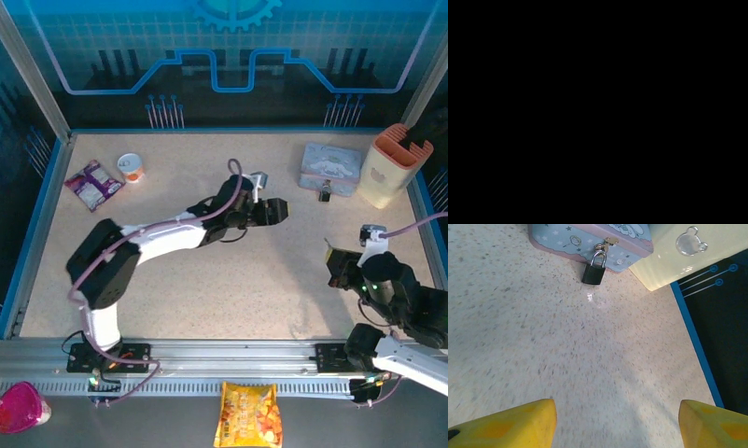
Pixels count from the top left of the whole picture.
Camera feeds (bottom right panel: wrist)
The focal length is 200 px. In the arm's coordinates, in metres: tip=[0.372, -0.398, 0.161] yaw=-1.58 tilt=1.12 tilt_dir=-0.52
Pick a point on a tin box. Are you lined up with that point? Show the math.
Tin box: at (578, 236)
Where the gripper would land if lowered vertically: (508, 417)
Error right in the image ≈ 0.019 m
Error up in the image ≈ 0.210 m
Image right, in the arm's axes = (cos(yaw), sin(yaw)) = (cos(-1.58), sin(-1.58)) = (-0.009, -1.000)
Image up, in the arm's axes = (-sin(yaw), cos(yaw)) = (1.000, -0.009)
Move = error right × image right + error up × image up = 0.019 × (-0.009, -1.000) + 0.210 × (1.000, -0.009) = (0.210, -0.021) m
Goal = tip + move = (0.372, -0.398) + (0.210, -0.021) = (0.582, -0.419) m
Distance to move = √(0.210² + (-0.021)²) = 0.211 m
Lined up (within 0.02 m)? 0.211 ≥ 0.02, so no
